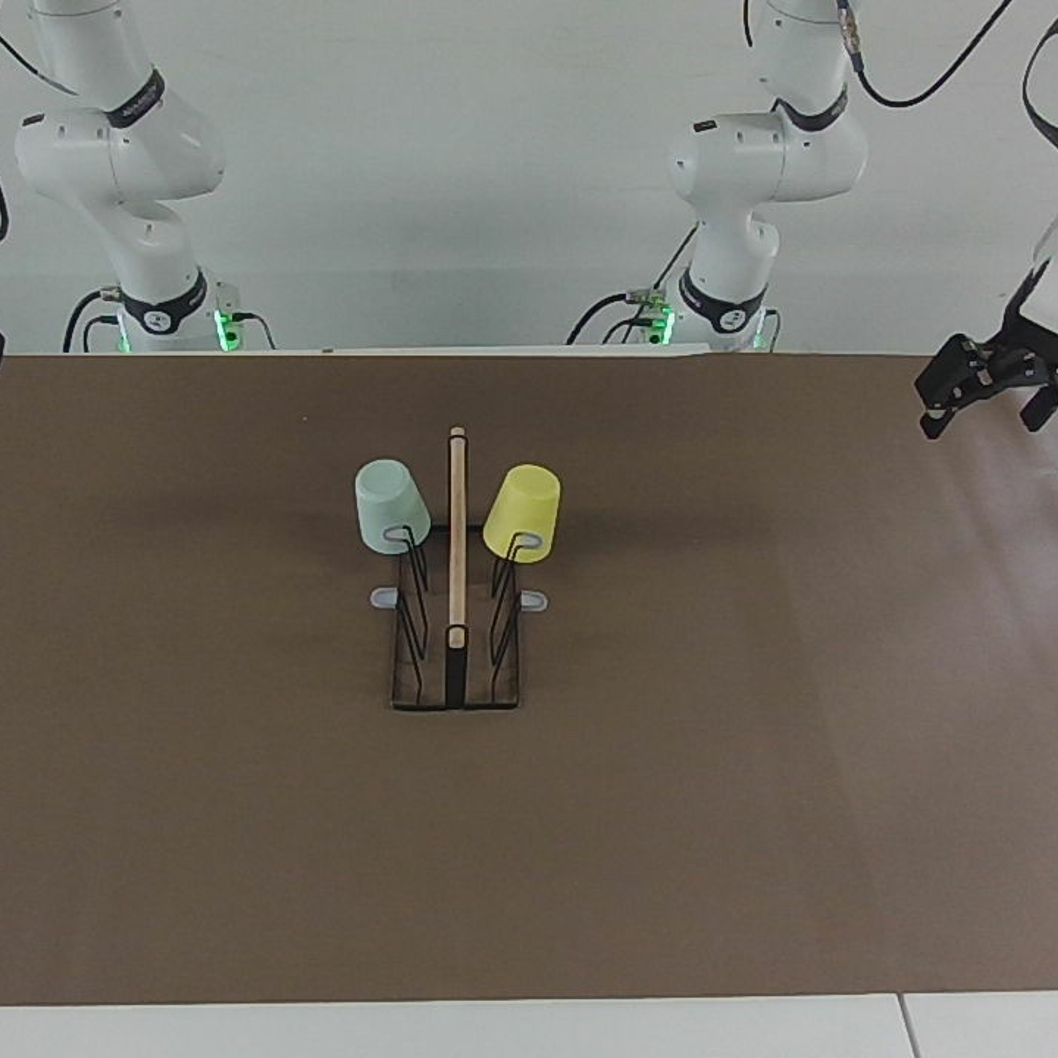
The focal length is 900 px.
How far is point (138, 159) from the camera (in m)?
1.081
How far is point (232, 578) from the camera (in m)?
1.033
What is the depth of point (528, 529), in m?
0.930
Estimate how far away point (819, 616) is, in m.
1.014
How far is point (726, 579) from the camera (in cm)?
104.4
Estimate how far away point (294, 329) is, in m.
2.010
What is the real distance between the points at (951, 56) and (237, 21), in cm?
121.9
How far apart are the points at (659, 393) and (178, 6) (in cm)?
99.8
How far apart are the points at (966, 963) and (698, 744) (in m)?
0.292
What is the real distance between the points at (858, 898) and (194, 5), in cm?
154.6
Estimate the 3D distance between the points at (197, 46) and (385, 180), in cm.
39.6
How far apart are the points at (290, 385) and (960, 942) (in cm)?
96.7
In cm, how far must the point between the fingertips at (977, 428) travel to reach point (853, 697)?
32.3
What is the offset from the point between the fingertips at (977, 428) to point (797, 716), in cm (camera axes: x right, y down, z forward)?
-8.9, 28.2, 17.0
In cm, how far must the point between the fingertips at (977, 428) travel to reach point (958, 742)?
35.3
